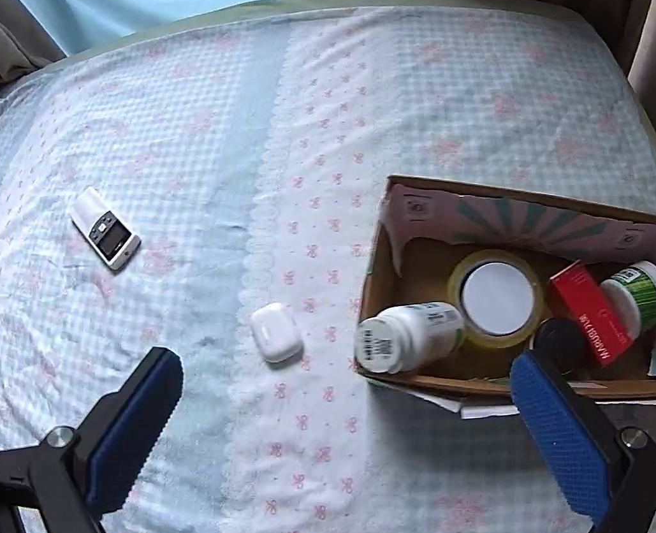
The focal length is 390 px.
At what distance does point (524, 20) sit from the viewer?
0.525 m

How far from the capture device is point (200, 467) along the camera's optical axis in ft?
1.160

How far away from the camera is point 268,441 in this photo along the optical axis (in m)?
0.358

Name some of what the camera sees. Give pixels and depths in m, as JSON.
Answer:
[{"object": "white pill bottle", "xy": [406, 336], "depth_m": 0.259}, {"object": "red carton", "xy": [594, 317], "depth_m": 0.306}, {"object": "tape roll", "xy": [495, 298], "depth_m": 0.333}, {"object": "green jar", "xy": [635, 288], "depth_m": 0.279}, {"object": "white earbud case", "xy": [276, 333], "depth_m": 0.391}, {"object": "black lid", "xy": [560, 340], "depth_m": 0.303}]

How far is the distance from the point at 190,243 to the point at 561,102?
0.545 m

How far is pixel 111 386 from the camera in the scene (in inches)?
15.86

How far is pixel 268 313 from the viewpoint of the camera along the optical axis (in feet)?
1.315

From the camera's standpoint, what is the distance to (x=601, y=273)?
13.87 inches

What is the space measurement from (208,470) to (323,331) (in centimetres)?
19.3

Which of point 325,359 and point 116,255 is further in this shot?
point 116,255

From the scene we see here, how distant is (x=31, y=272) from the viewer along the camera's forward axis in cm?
49.0

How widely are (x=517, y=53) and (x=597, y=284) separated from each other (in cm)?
38.8

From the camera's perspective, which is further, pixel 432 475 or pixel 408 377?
pixel 432 475

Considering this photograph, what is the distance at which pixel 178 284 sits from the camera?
17.47 inches

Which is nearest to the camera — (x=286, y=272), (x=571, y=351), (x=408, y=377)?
(x=408, y=377)

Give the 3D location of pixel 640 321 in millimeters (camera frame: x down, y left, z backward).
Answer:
(56, -285, -273)

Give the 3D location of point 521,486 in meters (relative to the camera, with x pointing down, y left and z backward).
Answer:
(0.210, -0.177, -0.293)

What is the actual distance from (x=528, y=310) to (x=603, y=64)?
1.601 ft
